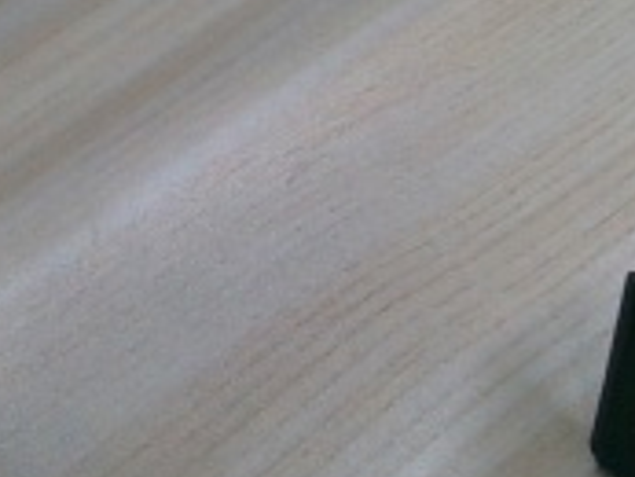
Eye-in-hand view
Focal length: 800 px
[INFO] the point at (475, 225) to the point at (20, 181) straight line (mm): 80
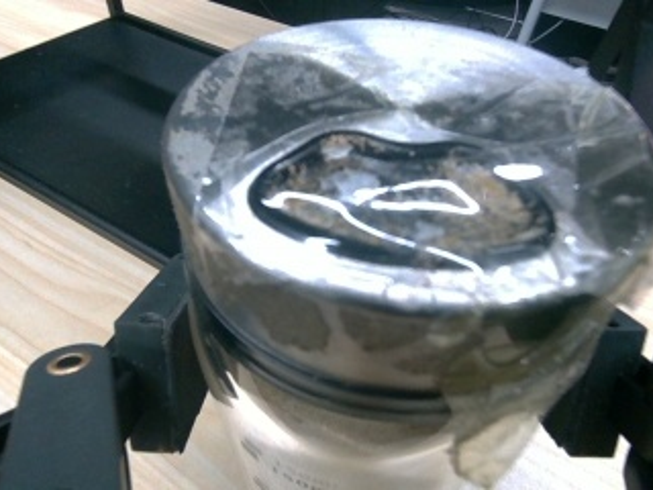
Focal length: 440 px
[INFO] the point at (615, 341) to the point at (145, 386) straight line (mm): 77
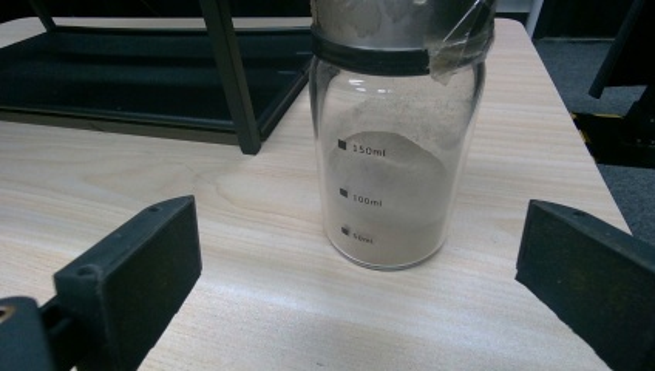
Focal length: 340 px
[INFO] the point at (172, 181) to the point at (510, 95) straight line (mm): 327
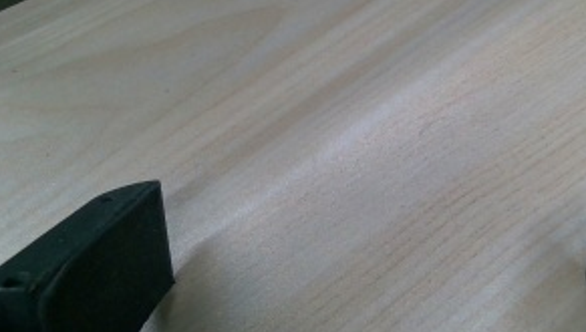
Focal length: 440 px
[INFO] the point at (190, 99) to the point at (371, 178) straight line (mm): 69
